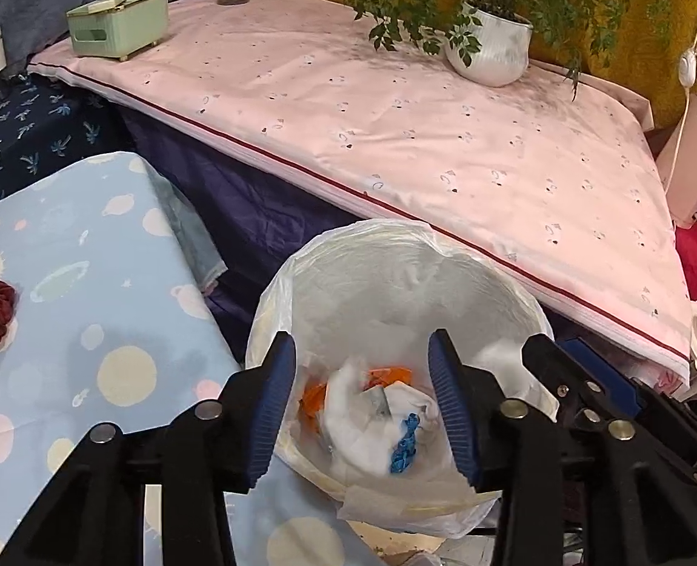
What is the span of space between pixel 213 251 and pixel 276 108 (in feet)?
1.025

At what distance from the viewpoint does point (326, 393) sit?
445mm

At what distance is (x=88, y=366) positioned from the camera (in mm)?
242

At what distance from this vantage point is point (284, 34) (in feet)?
2.022

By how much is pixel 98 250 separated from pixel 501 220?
403mm

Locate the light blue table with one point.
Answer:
[56,393]

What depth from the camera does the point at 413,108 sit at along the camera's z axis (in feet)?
1.548

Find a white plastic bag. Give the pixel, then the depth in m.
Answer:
[396, 266], 0.369 m

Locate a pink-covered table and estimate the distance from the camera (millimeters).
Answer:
(390, 133), 419 millimeters

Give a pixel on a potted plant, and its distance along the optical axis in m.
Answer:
(490,42), 0.491 m

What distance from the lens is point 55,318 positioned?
25.9 cm

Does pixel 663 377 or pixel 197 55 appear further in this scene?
pixel 197 55

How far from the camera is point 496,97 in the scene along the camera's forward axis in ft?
1.791

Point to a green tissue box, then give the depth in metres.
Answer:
[120, 24], 0.434 metres

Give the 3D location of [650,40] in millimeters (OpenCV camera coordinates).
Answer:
(635, -484, 456)

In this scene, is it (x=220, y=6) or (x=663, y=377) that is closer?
(x=663, y=377)

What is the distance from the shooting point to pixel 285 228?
2.402 ft

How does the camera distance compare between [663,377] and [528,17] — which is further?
[528,17]

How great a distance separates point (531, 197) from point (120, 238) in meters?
0.445

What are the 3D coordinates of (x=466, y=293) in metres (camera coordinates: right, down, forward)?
(0.118, 0.012, 0.362)

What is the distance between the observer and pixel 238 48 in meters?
0.561

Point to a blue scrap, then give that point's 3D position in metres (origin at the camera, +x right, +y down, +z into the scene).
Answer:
(405, 445), at (0.068, 0.203, 0.429)

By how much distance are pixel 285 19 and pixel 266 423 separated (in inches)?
35.36
